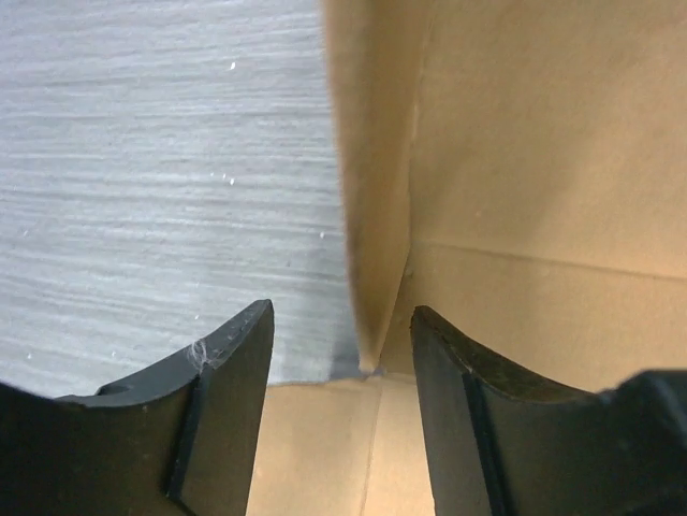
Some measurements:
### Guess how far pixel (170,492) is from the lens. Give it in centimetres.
7.0 cm.

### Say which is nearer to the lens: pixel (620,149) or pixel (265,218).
Pixel (620,149).

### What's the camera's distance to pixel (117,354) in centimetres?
26.2 cm.

